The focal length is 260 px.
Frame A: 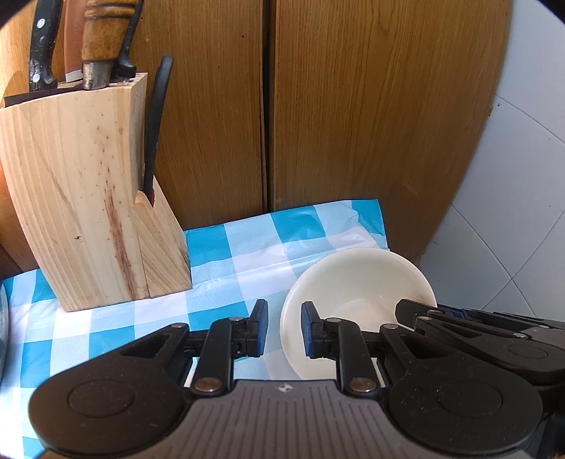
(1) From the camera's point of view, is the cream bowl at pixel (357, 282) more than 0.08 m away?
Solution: yes
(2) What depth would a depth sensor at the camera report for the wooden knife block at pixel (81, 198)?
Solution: 0.143 m
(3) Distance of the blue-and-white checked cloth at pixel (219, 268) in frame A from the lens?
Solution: 0.265 m
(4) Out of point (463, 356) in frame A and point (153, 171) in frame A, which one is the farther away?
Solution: point (153, 171) in frame A
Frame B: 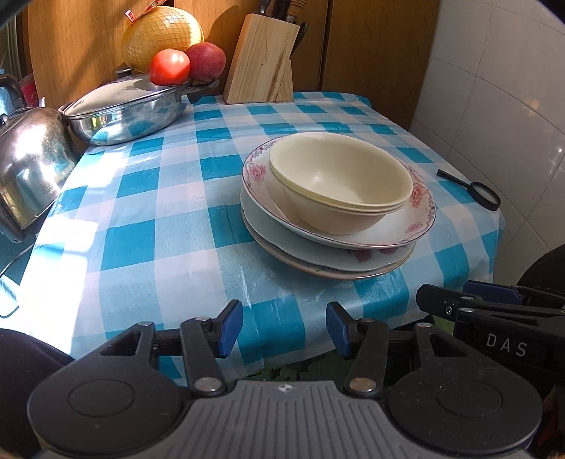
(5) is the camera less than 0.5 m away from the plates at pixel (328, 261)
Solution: yes
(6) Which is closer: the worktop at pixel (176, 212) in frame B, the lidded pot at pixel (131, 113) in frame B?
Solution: the worktop
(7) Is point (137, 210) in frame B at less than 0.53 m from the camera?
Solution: yes
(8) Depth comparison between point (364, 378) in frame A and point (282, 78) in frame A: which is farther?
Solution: point (282, 78) in frame A
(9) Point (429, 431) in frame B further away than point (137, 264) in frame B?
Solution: no
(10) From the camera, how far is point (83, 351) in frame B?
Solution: 0.155 m
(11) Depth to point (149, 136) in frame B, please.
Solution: 0.389 m
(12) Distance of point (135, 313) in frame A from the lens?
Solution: 0.221 m
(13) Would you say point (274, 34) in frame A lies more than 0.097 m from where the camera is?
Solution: yes
